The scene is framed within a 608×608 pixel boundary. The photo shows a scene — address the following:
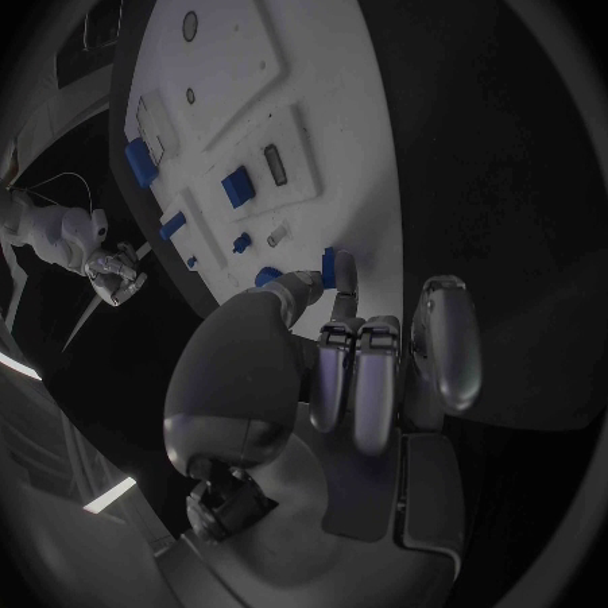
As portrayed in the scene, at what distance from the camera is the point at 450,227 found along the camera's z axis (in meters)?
0.087

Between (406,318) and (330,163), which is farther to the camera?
(406,318)

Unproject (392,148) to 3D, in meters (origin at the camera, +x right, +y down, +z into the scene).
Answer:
(0.048, -0.067, 0.078)

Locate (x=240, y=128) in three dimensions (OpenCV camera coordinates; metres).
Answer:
(-0.049, -0.108, 0.111)

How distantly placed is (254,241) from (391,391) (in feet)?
0.578

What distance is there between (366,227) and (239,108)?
0.111m

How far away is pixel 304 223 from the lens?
14.2 centimetres

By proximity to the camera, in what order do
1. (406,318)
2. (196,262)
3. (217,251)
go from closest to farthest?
(406,318)
(217,251)
(196,262)

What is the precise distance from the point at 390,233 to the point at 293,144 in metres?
0.077

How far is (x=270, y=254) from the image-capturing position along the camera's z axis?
18.9 centimetres

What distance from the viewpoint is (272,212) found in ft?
0.497

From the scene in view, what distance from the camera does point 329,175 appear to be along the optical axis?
0.352 feet

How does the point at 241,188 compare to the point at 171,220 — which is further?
the point at 171,220

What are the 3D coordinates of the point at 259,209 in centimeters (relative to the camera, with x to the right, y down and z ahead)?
(-3.8, -6.4, 14.6)

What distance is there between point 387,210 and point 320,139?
0.055m

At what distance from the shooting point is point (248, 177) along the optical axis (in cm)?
12.8

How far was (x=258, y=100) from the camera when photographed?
90 millimetres

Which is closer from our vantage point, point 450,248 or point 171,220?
point 450,248

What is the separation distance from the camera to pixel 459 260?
9.5cm

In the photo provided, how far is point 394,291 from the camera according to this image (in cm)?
13.6

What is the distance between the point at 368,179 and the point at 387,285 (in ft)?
0.223

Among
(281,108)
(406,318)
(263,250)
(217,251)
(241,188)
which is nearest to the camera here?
(281,108)

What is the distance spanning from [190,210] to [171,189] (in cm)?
6.8
